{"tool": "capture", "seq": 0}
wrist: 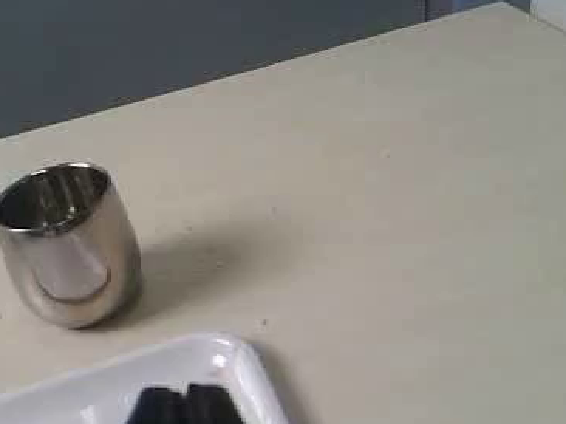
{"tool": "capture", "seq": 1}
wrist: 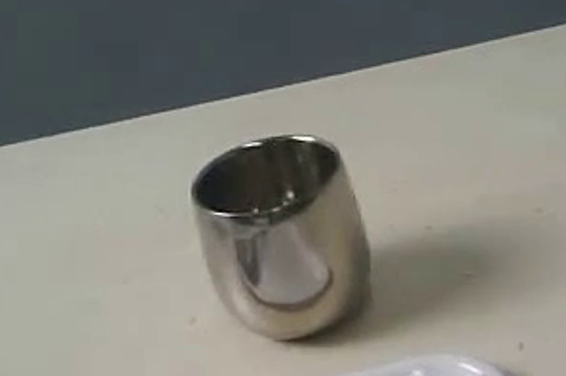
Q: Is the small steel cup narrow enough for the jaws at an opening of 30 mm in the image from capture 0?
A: No
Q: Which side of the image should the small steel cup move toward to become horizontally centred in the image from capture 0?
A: Right
